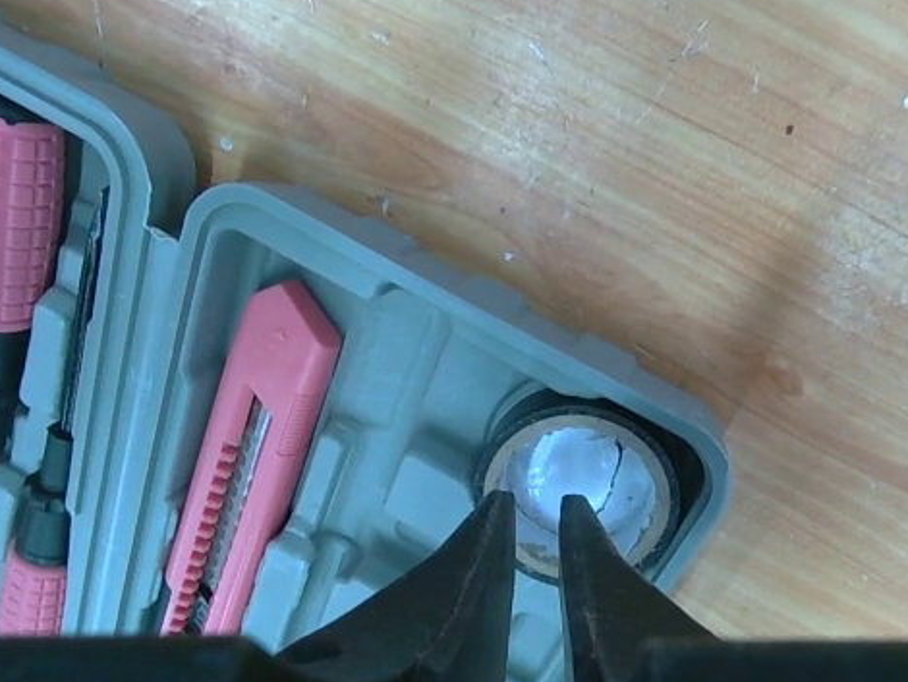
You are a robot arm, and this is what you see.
Left of the end effector or right of it, where's the screwdriver at (8,153)? Reply in plain English.
Relative to the gripper, the screwdriver at (8,153) is on the left.
Which way is the case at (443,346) from the gripper, left or right? Reply in plain English.
Aligning the TCP with the case requires a shift to the left.
how far sideways is the pink cutter at (284,350) from the tool tip
Use mm. Reply in plain English.
Taken left-right from the claw, the pink cutter at (284,350) is located 57 mm to the left.
How far does the hand need to go straight ahead to be even with the case? Use mm. Reply in plain English.
Only counting the approach direction, the case is forward of the fingertip plane by 38 mm.
how far till the fingertips are even with the screwdriver at (8,153)
Use mm. Reply in plain English.
To be level with the screwdriver at (8,153), the gripper must still advance 60 mm.
